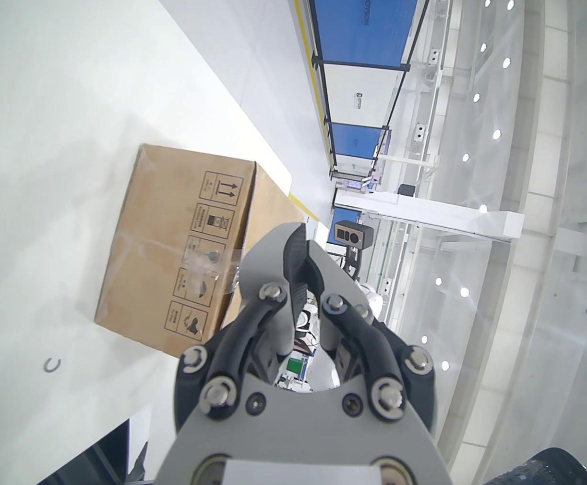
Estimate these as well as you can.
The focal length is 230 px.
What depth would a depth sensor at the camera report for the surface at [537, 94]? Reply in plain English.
That's 3.71m.
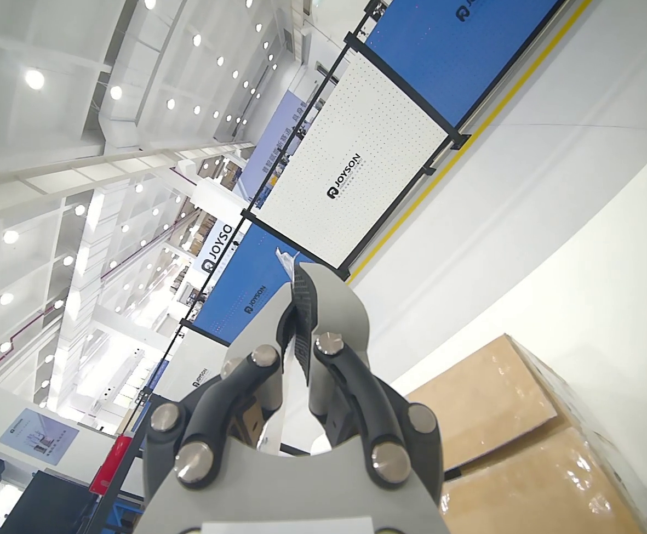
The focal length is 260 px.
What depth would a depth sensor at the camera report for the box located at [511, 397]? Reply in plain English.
That's 0.26m.
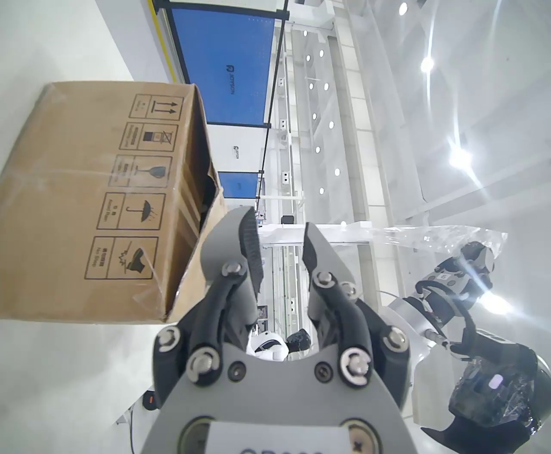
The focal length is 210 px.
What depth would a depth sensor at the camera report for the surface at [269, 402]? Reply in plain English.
That's 0.05m.
